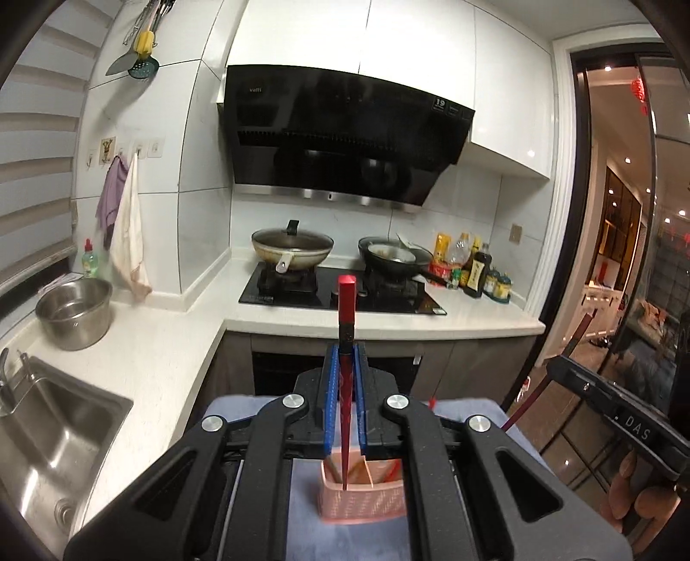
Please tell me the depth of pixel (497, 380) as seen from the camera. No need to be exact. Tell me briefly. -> Roughly 105 cm from the viewpoint.
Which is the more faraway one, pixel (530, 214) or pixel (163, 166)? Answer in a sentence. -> Pixel (530, 214) is farther.
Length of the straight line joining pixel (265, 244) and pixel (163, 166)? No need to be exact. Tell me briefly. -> 46 cm
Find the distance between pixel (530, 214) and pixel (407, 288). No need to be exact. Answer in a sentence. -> It comes to 78 cm.
